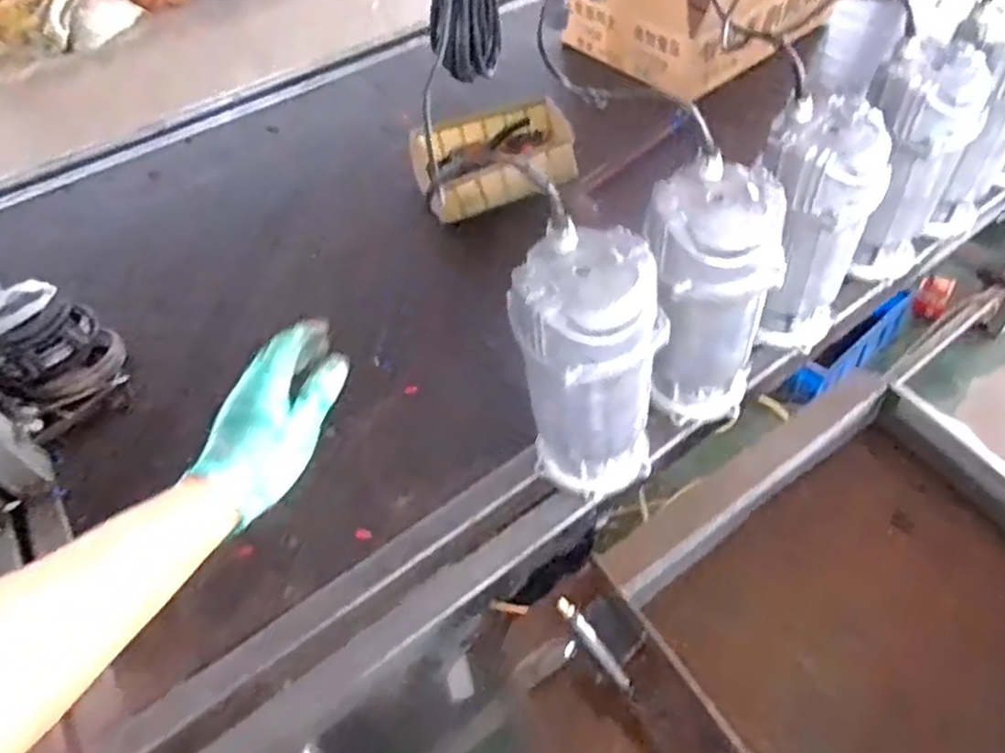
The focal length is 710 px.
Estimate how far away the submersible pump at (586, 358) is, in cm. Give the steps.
Opposite edges: (568, 218), (622, 491)
Actual size ≈ 27.9 cm
Apparent size = sqrt((622 - 568)^2 + (491 - 218)^2) = 278 px
Distance from the camera = focal length * actual size / apparent size = 710 * 27.9 / 278 = 71.3 cm
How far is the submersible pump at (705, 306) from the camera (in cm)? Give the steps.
Opposite edges: (716, 152), (716, 421)
Actual size ≈ 28.9 cm
Apparent size = 421 - 152 = 269 px
Distance from the camera = focal length * actual size / apparent size = 710 * 28.9 / 269 = 76.3 cm
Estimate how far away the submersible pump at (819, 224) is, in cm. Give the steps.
Opposite edges: (819, 98), (809, 350)
Actual size ≈ 29.4 cm
Apparent size = sqrt((819 - 809)^2 + (350 - 98)^2) = 252 px
Distance from the camera = focal length * actual size / apparent size = 710 * 29.4 / 252 = 82.8 cm
